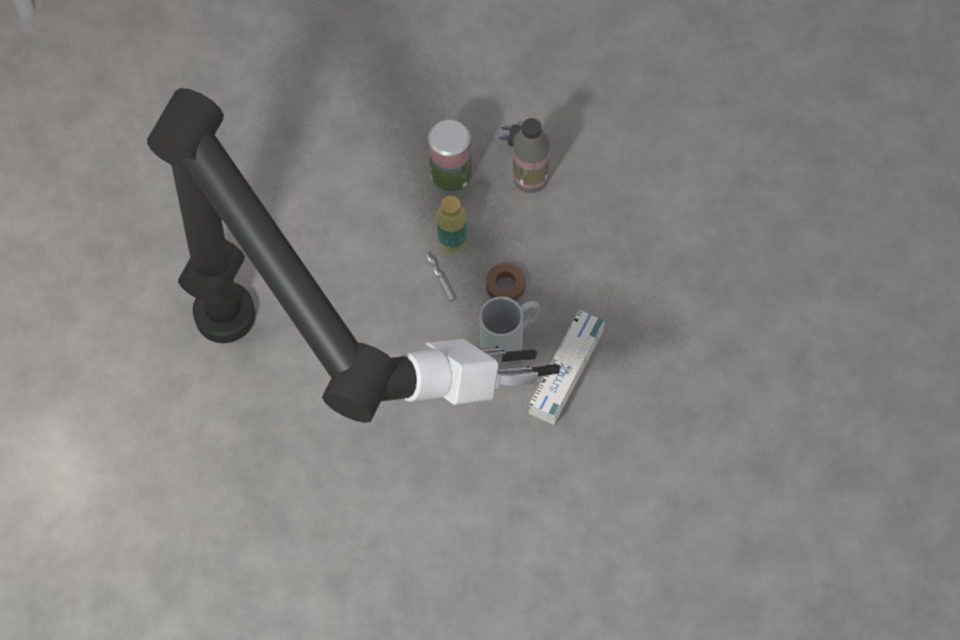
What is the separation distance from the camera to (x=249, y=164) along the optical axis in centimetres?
325.6

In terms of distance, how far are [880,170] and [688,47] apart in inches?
15.01

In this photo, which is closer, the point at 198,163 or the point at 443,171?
the point at 198,163

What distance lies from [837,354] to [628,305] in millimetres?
331

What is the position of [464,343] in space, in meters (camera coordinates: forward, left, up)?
(2.703, 0.021, -0.032)

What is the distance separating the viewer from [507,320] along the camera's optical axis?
3097mm

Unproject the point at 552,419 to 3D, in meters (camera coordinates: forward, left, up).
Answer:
(3.035, -0.110, -0.150)

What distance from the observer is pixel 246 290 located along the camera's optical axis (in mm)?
3121

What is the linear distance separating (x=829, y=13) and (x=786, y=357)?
643 mm

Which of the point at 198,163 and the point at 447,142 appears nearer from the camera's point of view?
the point at 198,163

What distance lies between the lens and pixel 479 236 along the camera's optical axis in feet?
10.48

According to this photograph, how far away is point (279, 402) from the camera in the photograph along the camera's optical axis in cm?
307.4

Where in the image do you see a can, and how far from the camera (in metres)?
(450, 155), 3.122 metres

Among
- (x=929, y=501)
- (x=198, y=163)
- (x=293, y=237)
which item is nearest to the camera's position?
(x=198, y=163)

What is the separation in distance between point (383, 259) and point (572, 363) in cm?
35.7

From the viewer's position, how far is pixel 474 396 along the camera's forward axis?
8.708ft

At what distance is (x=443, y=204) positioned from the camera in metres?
3.09

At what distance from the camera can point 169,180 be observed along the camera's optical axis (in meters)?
3.25
